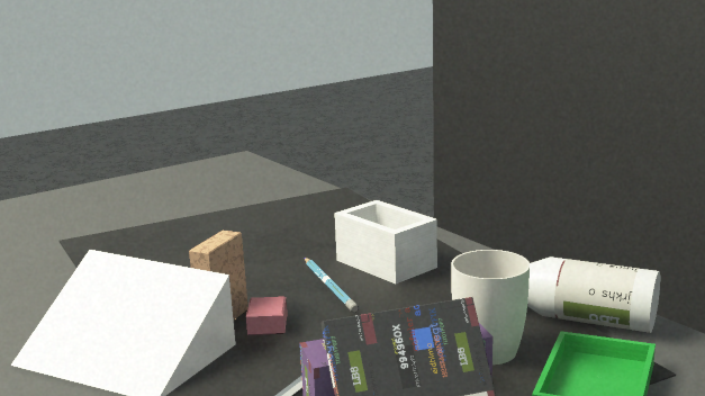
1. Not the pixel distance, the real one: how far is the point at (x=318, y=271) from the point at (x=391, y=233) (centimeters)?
7.9 cm
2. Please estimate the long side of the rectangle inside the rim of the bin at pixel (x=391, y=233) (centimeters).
6.5 cm
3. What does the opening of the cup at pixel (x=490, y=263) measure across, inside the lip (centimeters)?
5.4 cm
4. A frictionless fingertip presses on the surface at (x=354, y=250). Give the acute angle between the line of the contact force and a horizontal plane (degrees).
0 degrees
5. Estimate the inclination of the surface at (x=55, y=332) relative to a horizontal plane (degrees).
32 degrees
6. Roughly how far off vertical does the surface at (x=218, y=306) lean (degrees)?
1 degree
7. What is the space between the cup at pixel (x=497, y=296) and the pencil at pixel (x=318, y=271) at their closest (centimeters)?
10.2 cm
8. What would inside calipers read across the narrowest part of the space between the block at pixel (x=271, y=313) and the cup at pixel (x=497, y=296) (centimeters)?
13.6 cm
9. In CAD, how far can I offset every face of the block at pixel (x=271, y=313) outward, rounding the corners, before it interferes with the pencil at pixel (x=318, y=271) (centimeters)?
4.8 cm
